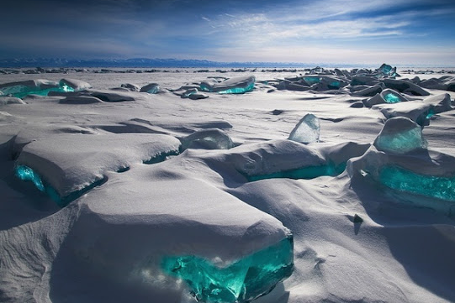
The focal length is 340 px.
Of the pair the snow-covered ice mound near (181, 236) and the ice shard near (447, 187), the one farther out is the ice shard.
Of the pair the spot at pixel (103, 222) and the spot at pixel (384, 233), the one farther out is the spot at pixel (384, 233).
Of the pair the spot at pixel (320, 232) and the spot at pixel (402, 140), the one farther out is the spot at pixel (402, 140).
